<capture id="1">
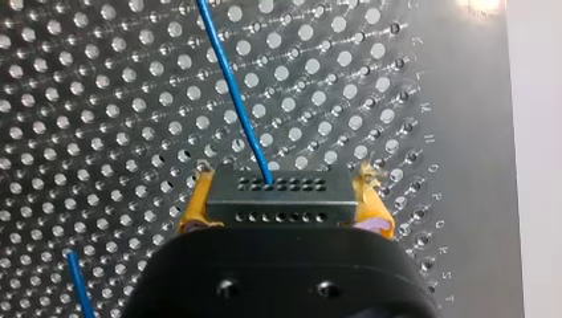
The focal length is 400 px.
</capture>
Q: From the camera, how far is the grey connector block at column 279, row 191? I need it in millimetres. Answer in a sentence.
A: The depth is 120 mm.
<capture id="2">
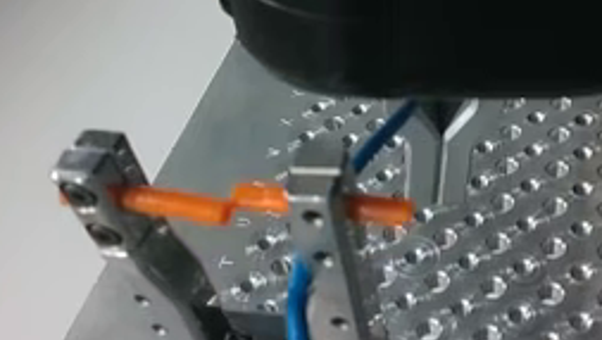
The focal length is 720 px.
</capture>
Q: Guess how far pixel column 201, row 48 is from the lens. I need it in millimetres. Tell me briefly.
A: Roughly 1614 mm from the viewpoint.
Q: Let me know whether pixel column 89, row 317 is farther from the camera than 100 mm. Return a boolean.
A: True
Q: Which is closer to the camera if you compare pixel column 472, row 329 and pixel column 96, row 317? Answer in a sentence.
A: That would be pixel column 472, row 329.
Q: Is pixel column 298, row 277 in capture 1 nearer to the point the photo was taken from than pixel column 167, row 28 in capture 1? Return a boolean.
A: True
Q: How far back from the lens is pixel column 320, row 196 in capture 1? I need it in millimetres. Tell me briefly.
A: Roughly 116 mm.
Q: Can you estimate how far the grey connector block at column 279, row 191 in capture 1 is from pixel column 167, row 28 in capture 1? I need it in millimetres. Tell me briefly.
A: Best guess: 178 mm.
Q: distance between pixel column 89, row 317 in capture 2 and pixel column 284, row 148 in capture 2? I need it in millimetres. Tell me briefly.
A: About 105 mm.
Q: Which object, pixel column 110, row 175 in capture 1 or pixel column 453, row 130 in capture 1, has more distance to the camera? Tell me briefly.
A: Pixel column 110, row 175 in capture 1.
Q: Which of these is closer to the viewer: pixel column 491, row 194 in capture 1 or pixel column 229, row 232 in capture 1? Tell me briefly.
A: Should be pixel column 229, row 232 in capture 1.
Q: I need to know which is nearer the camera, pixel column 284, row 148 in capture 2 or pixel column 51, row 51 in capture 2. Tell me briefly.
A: Pixel column 284, row 148 in capture 2, it seems.
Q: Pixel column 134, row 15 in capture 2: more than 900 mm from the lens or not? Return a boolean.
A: True
